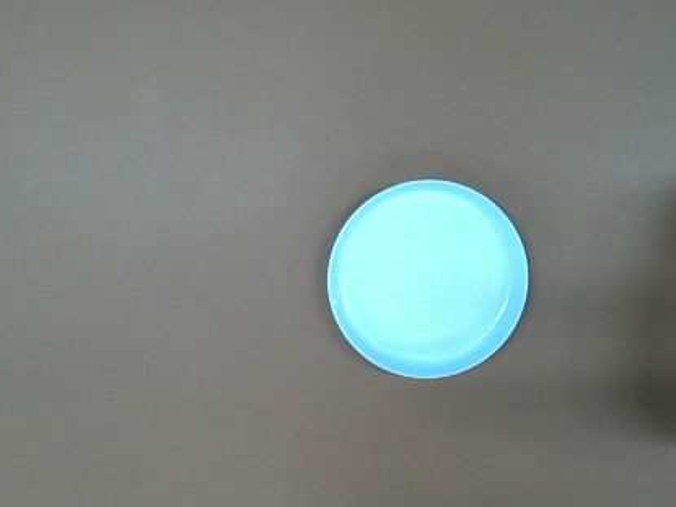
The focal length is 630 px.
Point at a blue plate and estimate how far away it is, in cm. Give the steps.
Position in the image: (429, 263)
Edges: (328, 278), (528, 278)
Apparent size = 528 - 328 = 200 px
True size ≈ 18.6 cm
Distance from the camera = focal length * true size / apparent size = 630 * 18.6 / 200 = 58.6 cm
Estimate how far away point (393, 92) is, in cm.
58.6
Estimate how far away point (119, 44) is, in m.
0.597
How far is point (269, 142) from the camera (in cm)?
60.1
